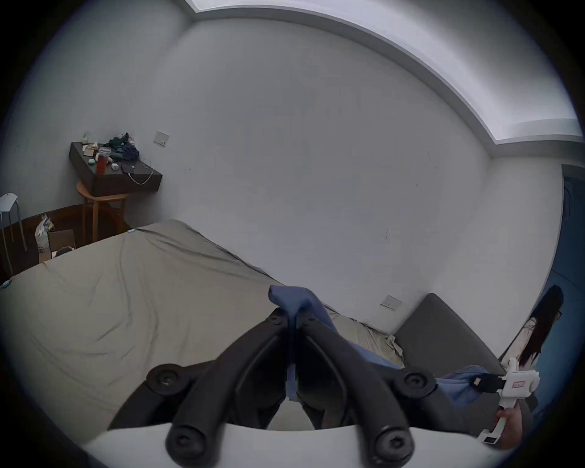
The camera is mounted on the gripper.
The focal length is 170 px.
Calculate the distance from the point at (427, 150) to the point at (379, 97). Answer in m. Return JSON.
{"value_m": 0.472}

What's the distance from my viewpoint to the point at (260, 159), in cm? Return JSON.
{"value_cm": 97.5}

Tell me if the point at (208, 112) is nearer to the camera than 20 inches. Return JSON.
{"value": false}

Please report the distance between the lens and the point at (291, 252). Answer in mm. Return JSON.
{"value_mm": 1092}

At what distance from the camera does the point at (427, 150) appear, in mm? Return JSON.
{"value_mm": 851}

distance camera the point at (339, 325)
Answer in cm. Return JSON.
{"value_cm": 102.1}

